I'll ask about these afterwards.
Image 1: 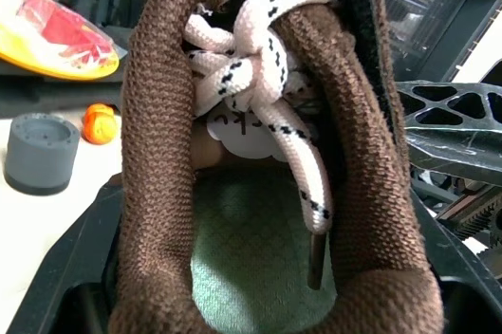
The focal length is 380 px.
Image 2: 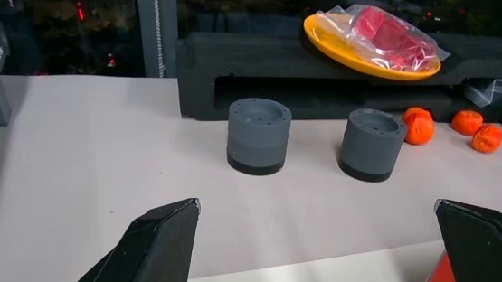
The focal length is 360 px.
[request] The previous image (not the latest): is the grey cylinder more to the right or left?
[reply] left
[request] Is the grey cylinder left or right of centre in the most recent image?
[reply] right
